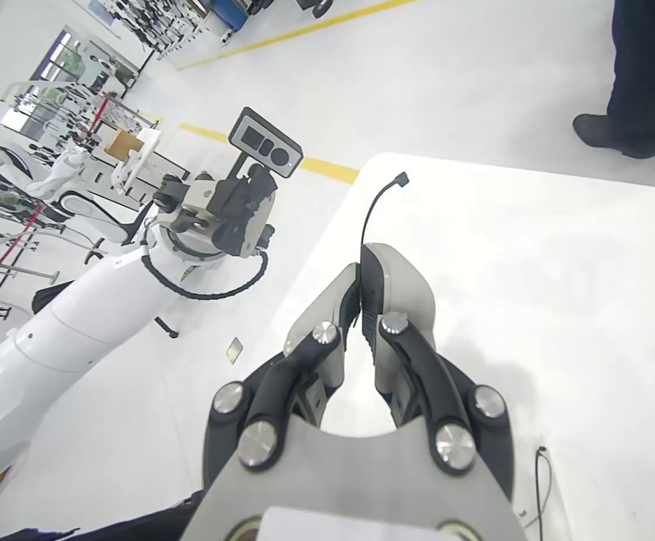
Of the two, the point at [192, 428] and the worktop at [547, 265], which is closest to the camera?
worktop at [547, 265]
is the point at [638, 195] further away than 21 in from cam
No.
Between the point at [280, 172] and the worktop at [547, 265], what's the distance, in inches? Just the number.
13.4
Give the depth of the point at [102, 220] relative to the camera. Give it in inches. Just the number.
94.7
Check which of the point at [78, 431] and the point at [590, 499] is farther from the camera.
point at [78, 431]
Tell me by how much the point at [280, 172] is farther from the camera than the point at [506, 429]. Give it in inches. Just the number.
8.6
